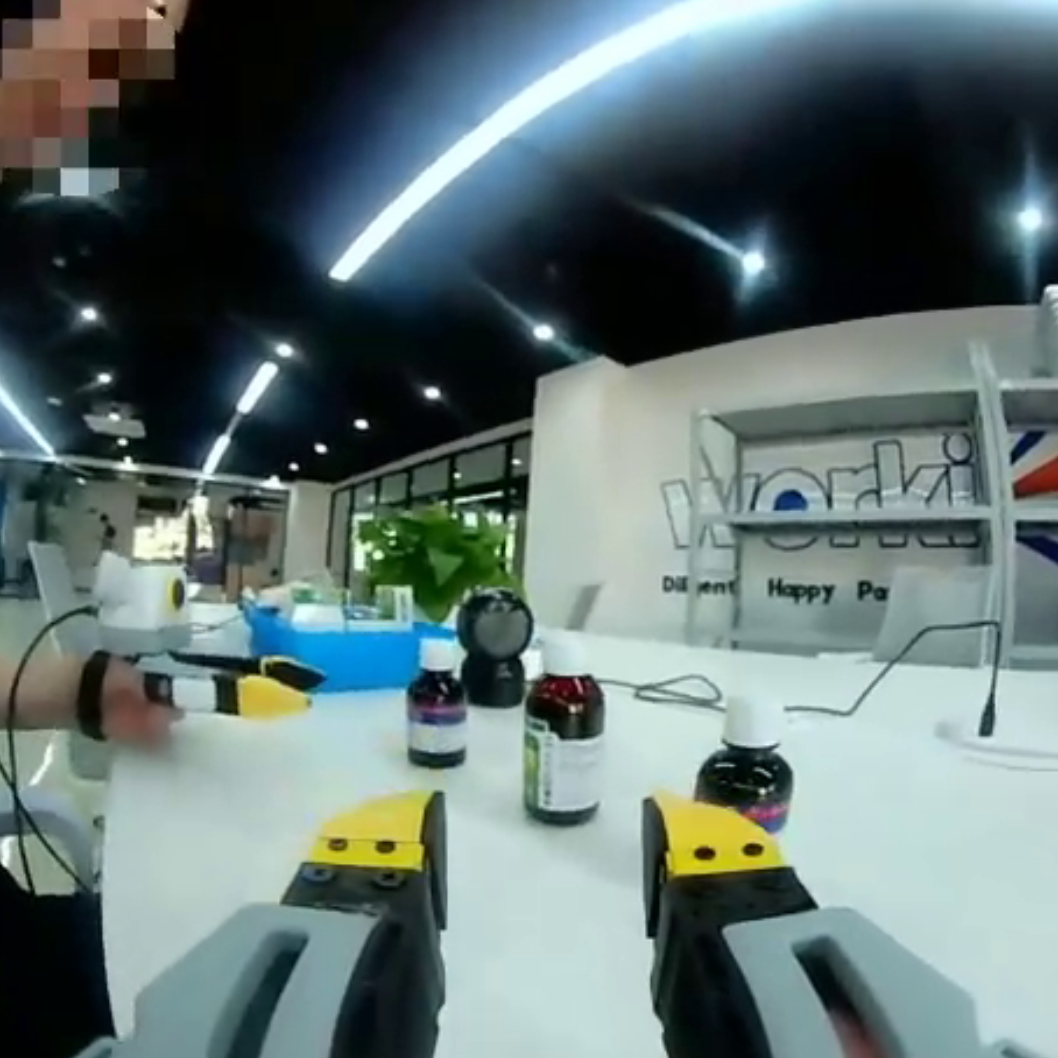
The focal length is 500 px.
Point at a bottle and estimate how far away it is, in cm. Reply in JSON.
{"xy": [565, 704], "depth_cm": 27.0}
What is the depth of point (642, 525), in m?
3.254
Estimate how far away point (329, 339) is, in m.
3.361
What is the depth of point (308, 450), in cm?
575.4
